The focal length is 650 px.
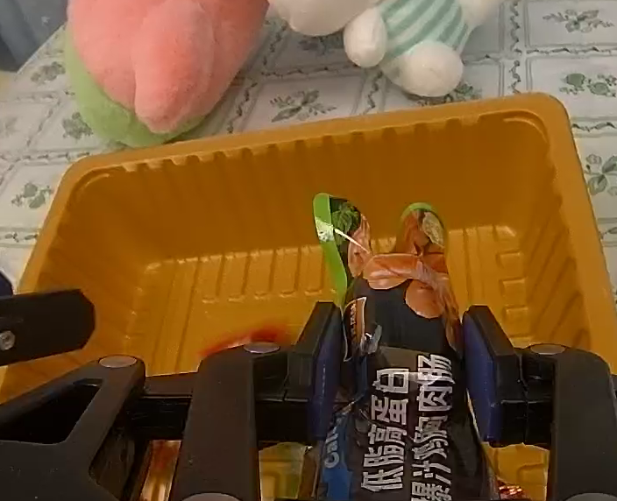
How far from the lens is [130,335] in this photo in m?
0.36

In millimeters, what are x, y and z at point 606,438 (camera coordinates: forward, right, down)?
(70, 34, 23)

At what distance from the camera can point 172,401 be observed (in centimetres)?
9.2

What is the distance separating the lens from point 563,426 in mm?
74

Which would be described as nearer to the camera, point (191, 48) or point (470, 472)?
point (470, 472)

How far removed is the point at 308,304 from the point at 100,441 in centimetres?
26.7

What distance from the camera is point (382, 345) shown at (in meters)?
0.13

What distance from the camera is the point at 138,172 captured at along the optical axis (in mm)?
351

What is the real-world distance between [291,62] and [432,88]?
14.9 cm

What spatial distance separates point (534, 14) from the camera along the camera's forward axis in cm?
46.9

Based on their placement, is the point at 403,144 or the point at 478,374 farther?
the point at 403,144

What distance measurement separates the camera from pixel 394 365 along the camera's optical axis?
0.13 m

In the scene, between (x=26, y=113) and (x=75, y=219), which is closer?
(x=75, y=219)

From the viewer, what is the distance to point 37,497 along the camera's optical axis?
6.2 centimetres

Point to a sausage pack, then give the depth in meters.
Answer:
(404, 347), 0.130 meters

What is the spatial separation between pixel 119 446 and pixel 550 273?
229 mm

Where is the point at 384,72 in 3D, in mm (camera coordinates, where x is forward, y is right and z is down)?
(427, 50, -119)

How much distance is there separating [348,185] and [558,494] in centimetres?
27.7
